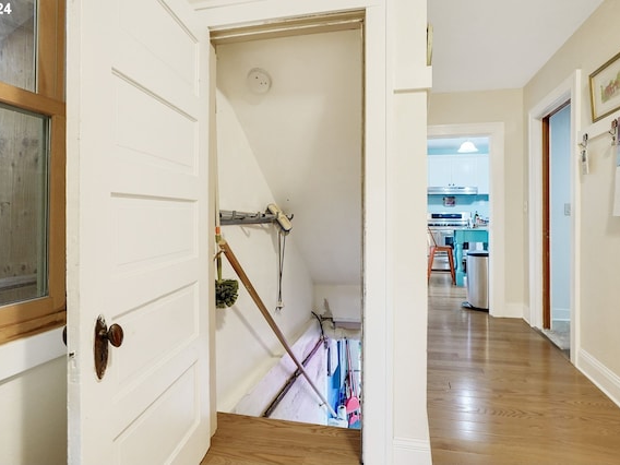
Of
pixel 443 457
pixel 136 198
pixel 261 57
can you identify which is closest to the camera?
pixel 136 198

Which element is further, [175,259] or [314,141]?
[314,141]

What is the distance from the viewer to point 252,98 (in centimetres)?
208

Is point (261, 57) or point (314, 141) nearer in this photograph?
point (261, 57)

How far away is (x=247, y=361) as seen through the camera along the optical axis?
7.80 ft

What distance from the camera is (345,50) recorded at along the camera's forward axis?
1.79m

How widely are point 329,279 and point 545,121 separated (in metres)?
2.63

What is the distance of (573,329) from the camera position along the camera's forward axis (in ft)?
7.48

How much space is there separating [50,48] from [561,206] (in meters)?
3.83

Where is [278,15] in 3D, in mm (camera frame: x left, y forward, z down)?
(129, 1370, -907)

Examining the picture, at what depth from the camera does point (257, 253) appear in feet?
8.27

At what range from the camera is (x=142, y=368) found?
999 mm

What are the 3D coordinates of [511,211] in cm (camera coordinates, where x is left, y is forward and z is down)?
(-206, 334, -22)

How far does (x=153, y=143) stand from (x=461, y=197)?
7.32 m

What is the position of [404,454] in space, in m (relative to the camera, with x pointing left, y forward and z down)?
(-0.39, 1.33, 0.90)

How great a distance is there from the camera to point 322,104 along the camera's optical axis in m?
2.05

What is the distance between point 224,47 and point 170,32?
2.74ft

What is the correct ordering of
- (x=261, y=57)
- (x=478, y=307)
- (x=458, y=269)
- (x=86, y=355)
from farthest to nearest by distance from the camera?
(x=458, y=269) → (x=478, y=307) → (x=261, y=57) → (x=86, y=355)

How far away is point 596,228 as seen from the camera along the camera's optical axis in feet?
6.70

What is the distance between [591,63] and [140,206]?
9.16 feet

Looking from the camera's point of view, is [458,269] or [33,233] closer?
[33,233]

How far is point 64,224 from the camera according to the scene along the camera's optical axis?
1.07m

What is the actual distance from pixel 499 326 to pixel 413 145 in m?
2.55
